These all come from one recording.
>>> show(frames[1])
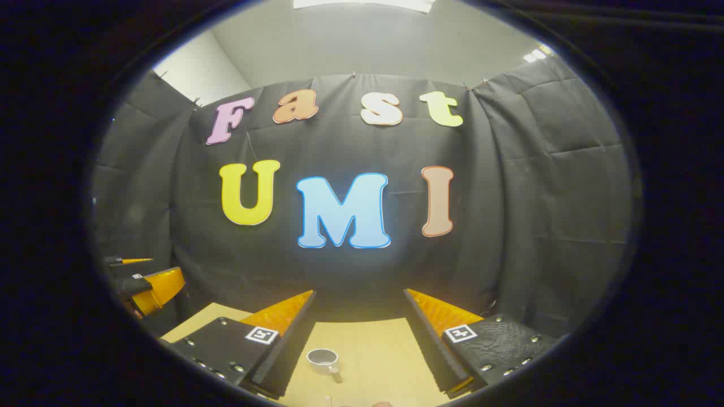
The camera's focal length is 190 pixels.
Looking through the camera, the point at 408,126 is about 79.6 cm away.
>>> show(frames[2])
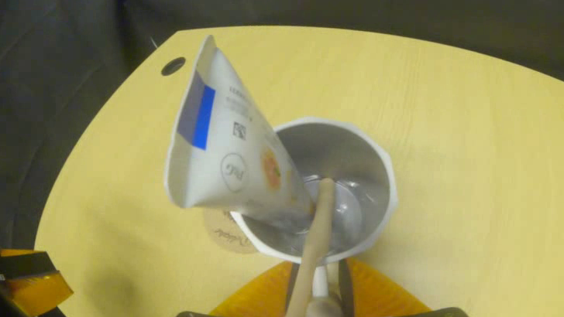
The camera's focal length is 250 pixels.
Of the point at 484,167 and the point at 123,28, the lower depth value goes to the point at 484,167.
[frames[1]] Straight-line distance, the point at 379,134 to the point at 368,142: 7.5 cm.
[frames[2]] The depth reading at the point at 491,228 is 16.4 cm.
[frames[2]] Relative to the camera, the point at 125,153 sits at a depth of 33.0 cm.
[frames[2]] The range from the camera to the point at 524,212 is 15.6 cm.
